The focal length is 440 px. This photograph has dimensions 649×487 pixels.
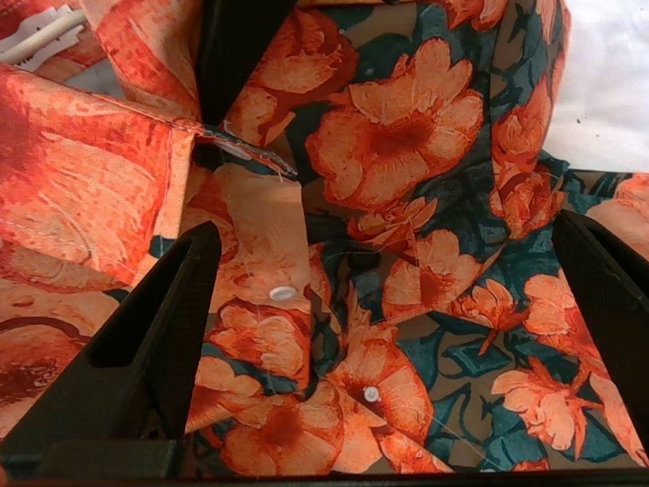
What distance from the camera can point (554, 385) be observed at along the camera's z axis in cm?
31.2

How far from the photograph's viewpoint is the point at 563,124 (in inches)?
14.02

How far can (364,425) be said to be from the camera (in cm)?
36.0

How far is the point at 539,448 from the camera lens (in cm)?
30.3

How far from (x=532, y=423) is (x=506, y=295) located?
0.10 meters

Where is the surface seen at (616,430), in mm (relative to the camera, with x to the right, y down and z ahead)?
(203, 130, 290)

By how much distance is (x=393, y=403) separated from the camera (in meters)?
0.36

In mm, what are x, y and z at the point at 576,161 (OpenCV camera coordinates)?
(206, -67, 347)

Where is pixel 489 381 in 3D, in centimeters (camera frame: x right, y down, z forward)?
(12.8, 10.7, 33.1)

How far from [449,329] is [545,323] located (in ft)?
0.24

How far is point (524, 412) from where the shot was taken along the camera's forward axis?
314 millimetres

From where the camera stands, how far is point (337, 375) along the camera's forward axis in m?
0.38

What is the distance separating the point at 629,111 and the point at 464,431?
0.936 ft

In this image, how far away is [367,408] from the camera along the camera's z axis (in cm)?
36.2

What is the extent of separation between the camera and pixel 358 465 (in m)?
0.35

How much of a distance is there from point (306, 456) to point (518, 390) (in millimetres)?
179

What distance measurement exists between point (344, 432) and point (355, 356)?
6.2 cm

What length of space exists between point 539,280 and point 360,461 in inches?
7.98
